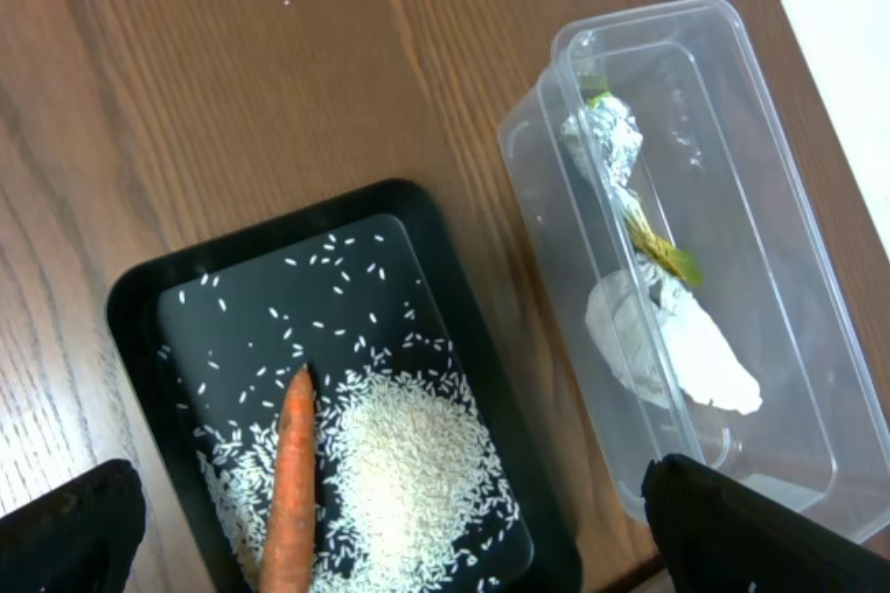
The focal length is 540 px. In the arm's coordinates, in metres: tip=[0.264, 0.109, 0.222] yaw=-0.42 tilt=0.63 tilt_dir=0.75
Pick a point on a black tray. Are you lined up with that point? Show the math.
Black tray: pixel (224, 331)
Spot straight below the gripper: (280, 399)
Offset right in the picture ≈ -0.032 m
Offset up in the picture ≈ 0.038 m
Picture right, in the arm's axes = (cos(yaw), sin(yaw)) = (cos(-0.42), sin(-0.42)) = (0.913, -0.408)
Picture up, in the arm's axes = (-sin(yaw), cos(yaw)) = (0.408, 0.913)
Move = offset right * picture right + offset up * picture up = -0.032 * (0.913, -0.408) + 0.038 * (0.408, 0.913) = (-0.014, 0.048) m
New position = tip + move = (0.264, 0.109) + (-0.014, 0.048) = (0.250, 0.157) m
Distance to move = sqrt((-0.014)^2 + 0.048^2) = 0.050 m
Lined up (within 0.02 m)? 0.050 >= 0.02, so no
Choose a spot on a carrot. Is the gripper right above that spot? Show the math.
Carrot: pixel (285, 569)
Spot straight below the gripper: (280, 399)
Offset right in the picture ≈ 0.004 m
Offset up in the picture ≈ -0.088 m
Picture right, in the arm's axes = (cos(yaw), sin(yaw)) = (cos(-0.42), sin(-0.42)) = (0.913, -0.408)
Picture up, in the arm's axes = (-sin(yaw), cos(yaw)) = (0.408, 0.913)
Move = offset right * picture right + offset up * picture up = 0.004 * (0.913, -0.408) + (-0.088) * (0.408, 0.913) = (-0.032, -0.082) m
New position = tip + move = (0.264, 0.109) + (-0.032, -0.082) = (0.232, 0.027) m
Distance to move = sqrt((-0.032)^2 + (-0.082)^2) = 0.088 m
Lined up (within 0.02 m)? 0.088 >= 0.02, so no
